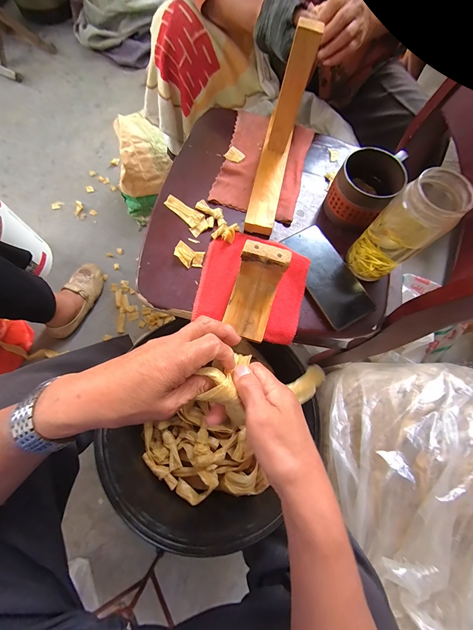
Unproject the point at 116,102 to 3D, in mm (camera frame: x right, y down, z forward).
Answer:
(-554, -984, 1148)

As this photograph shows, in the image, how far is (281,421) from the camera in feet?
0.698

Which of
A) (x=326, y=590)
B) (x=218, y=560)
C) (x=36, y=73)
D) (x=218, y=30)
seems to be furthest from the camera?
(x=36, y=73)

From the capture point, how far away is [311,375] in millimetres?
376

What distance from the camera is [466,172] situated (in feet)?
1.058

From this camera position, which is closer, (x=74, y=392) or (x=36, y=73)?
(x=74, y=392)

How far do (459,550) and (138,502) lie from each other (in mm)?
558

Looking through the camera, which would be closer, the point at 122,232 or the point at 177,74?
the point at 177,74

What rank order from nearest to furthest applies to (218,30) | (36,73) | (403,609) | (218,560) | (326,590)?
(326,590), (403,609), (218,30), (218,560), (36,73)

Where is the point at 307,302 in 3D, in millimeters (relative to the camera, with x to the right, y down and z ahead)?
(109, -19, 380)

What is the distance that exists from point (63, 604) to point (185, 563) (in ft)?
1.352

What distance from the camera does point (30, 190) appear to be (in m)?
0.892

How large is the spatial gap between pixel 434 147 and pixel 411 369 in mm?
457

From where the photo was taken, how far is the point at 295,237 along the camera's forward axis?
400mm

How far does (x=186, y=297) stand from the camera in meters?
0.370

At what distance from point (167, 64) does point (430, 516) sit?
99.8cm

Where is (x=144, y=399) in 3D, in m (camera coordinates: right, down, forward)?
(-0.076, 0.069, 0.204)

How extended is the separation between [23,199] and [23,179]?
0.095 metres

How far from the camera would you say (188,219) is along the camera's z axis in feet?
1.324

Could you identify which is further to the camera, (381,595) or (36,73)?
(36,73)

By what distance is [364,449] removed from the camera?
50.2 centimetres

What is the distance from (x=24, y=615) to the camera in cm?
29.2

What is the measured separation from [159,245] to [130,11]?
1.535m
